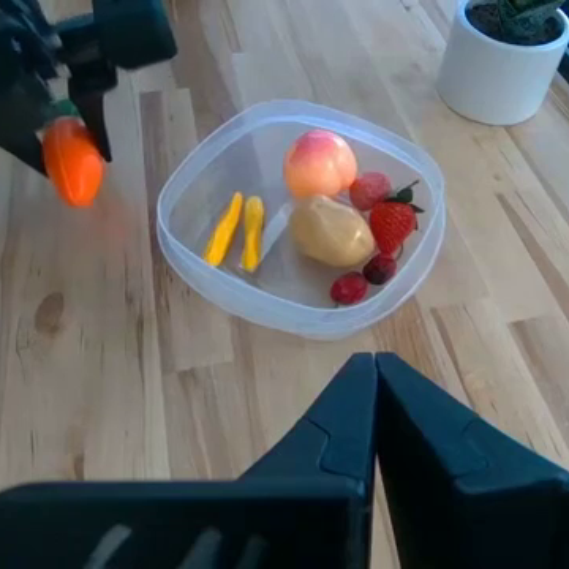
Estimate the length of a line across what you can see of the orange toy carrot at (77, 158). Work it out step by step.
Physical size ≈ 3.5 cm
Edge pixels: (48, 175), (96, 148)
Size in pixels = √((96 − 48)² + (175 − 148)²) = 55 px
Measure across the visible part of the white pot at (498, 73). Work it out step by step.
Physical size ≈ 9.9 cm
Edge pixels: (448, 45), (553, 76)
Size in pixels = √((553 − 448)² + (76 − 45)²) = 109 px
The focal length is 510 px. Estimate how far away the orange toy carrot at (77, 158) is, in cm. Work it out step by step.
Distance = focal length × physical size / size in pixels = 510 × 3.5 / 55 = 32.5 cm
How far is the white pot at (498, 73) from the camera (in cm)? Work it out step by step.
Distance = focal length × physical size / size in pixels = 510 × 9.9 / 109 = 46.3 cm
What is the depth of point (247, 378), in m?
0.314
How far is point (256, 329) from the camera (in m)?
0.334
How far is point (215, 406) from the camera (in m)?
0.302
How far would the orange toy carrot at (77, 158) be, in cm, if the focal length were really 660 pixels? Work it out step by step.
Distance = focal length × physical size / size in pixels = 660 × 3.5 / 55 = 42.0 cm
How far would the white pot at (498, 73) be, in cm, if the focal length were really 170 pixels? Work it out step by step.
Distance = focal length × physical size / size in pixels = 170 × 9.9 / 109 = 15.4 cm
